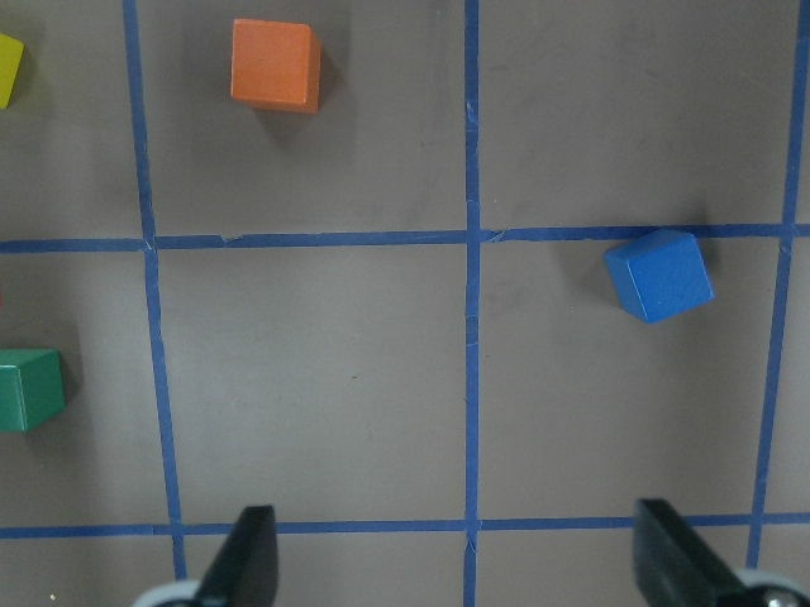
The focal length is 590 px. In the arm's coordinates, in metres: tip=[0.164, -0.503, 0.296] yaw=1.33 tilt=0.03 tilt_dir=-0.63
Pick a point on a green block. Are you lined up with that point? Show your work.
Green block: at (32, 395)
Where the gripper would land: (429, 331)
Offset right in the picture ~ -0.290 m
Offset up in the picture ~ -0.037 m
Picture right, in the arm's axes = (cos(yaw), sin(yaw)) = (cos(1.33), sin(1.33)) = (0.238, 0.971)
Picture up, in the arm's axes = (-sin(yaw), cos(yaw)) = (-0.971, 0.238)
Move = offset right * picture right + offset up * picture up = -0.290 * (0.238, 0.971) + (-0.037) * (-0.971, 0.238) = (-0.033, -0.290) m
New position = tip + move = (0.164, -0.503) + (-0.033, -0.290) = (0.131, -0.793) m
Distance to move = sqrt((-0.033)**2 + (-0.290)**2) = 0.292 m
Lined up (within 0.02 m)? 0.292 >= 0.02, so no
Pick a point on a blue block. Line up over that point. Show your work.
Blue block: at (656, 271)
Where the gripper would land: (429, 331)
Offset right in the picture ~ 0.153 m
Offset up in the picture ~ 0.049 m
Picture right, in the arm's axes = (cos(yaw), sin(yaw)) = (cos(1.33), sin(1.33)) = (0.238, 0.971)
Picture up, in the arm's axes = (-sin(yaw), cos(yaw)) = (-0.971, 0.238)
Move = offset right * picture right + offset up * picture up = 0.153 * (0.238, 0.971) + 0.049 * (-0.971, 0.238) = (-0.011, 0.160) m
New position = tip + move = (0.164, -0.503) + (-0.011, 0.160) = (0.153, -0.343) m
Distance to move = sqrt((-0.011)**2 + 0.160**2) = 0.160 m
Lined up before the move (within 0.02 m)? 0.160 >= 0.02, so no
